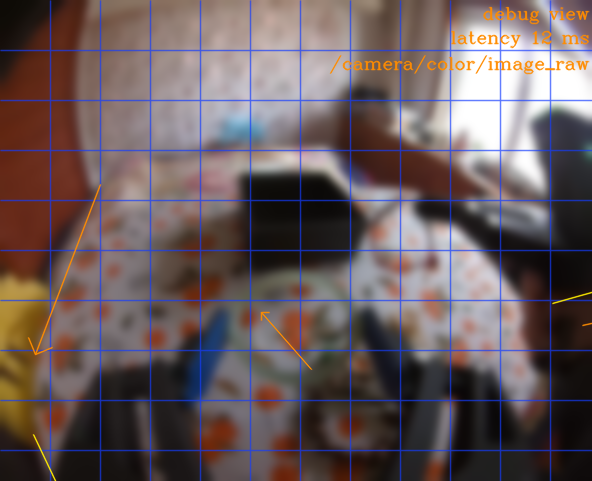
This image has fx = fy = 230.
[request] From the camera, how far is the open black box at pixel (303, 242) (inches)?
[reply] Maybe 8.8 inches.
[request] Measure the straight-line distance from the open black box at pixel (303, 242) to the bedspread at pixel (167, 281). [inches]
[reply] I get 5.8 inches.
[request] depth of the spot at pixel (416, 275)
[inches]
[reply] Close to 10.4 inches.
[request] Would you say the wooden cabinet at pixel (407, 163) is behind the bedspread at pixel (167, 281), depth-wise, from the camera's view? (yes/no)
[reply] Yes.
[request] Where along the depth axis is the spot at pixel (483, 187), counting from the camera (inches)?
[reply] It's 35.5 inches away.
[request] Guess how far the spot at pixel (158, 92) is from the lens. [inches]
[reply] 49.1 inches from the camera.
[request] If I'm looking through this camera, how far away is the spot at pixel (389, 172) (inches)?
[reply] That's 62.8 inches.
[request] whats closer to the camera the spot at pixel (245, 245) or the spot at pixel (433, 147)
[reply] The closer one is the spot at pixel (245, 245).
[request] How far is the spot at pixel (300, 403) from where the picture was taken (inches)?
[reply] 5.6 inches from the camera.
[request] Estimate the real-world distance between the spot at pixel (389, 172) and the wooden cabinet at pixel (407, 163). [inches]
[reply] Best guess: 8.1 inches.
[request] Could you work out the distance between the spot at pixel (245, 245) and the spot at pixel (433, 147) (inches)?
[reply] approx 69.7 inches
